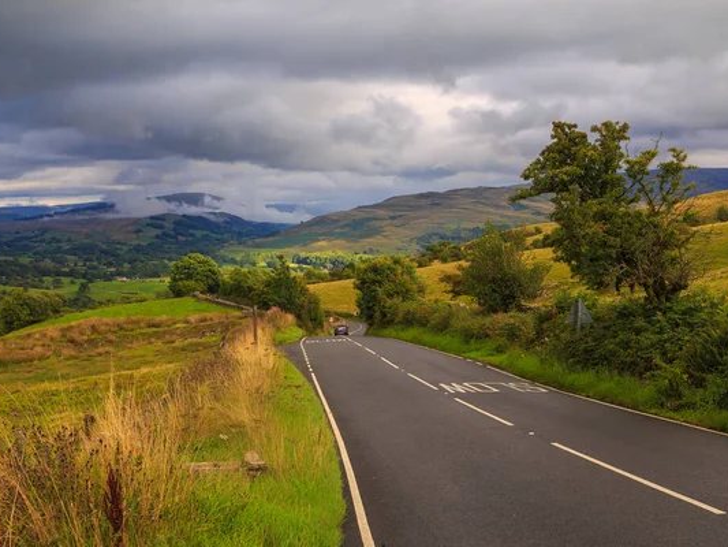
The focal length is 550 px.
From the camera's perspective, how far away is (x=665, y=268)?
55.7ft

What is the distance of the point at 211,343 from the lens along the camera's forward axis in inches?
1967

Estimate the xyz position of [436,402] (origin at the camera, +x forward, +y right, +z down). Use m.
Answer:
(15.48, 2.04, 3.64)

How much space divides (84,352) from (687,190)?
184ft

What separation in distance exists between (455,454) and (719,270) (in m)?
51.8

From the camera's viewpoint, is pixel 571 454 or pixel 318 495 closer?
pixel 318 495

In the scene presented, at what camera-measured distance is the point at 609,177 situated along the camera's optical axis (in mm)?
27409

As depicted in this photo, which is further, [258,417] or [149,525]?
[258,417]

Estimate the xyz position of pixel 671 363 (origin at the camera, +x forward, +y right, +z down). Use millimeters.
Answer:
(15212, 8532, 2487)

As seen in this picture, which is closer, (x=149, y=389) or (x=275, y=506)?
(x=275, y=506)

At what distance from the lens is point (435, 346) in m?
35.4

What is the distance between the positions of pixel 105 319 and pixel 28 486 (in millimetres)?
74980

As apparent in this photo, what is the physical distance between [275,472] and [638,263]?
1307 centimetres

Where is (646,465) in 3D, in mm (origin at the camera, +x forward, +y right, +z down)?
(9056, 4672, 3173)

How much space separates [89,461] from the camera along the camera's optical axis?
4.93 meters

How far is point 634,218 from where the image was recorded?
18257 millimetres

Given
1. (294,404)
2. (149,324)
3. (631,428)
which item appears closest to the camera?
(631,428)

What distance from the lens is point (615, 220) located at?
1890cm

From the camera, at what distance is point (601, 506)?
7.15 meters

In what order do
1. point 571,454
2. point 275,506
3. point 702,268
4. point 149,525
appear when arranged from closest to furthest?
point 149,525
point 275,506
point 571,454
point 702,268

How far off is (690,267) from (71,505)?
17.3 metres

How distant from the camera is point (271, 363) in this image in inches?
736

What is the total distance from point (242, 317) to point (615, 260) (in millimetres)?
52429
